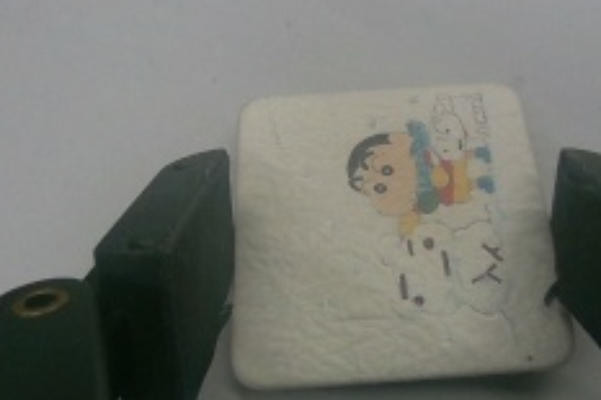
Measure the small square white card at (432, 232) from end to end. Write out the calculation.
True span ~ 5.1 cm
Edge pixels: (235, 246), (547, 225)
Apparent span = sqrt((547 - 235)**2 + (246 - 225)**2) = 313 px
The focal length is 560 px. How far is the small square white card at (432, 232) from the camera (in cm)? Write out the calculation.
Distance from the camera = focal length * true span / apparent span = 560 * 5.1 / 313 = 9.1 cm
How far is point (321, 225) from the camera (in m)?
0.093
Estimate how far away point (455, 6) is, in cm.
14.0
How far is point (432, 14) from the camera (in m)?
0.139
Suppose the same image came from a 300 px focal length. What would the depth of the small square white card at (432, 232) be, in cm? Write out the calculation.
Distance from the camera = focal length * true span / apparent span = 300 * 5.1 / 313 = 4.9 cm
